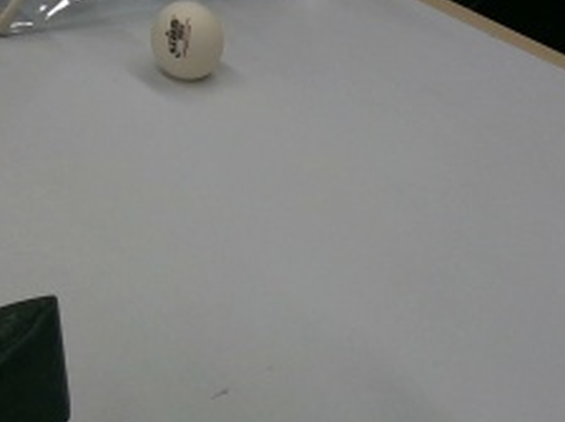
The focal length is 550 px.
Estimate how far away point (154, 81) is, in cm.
30.2
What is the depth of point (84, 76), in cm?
29.4
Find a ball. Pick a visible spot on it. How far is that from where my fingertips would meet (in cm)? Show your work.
Where the fingertips would meet: pixel (323, 315), depth ~ 11.2 cm
Ball: pixel (189, 41), depth ~ 28.5 cm
Forward = object depth - fingertip depth = 28.5 - 11.2 = 17.3 cm
Right of the fingertips ~ -5.6 cm
Down from the fingertips ~ -13.3 cm
Straight-line distance = sqrt(forward**2 + right**2 + down**2) = sqrt(17.3**2 + (-5.6)**2 + (-13.3)**2) = 22.5 cm
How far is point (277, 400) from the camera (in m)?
0.176
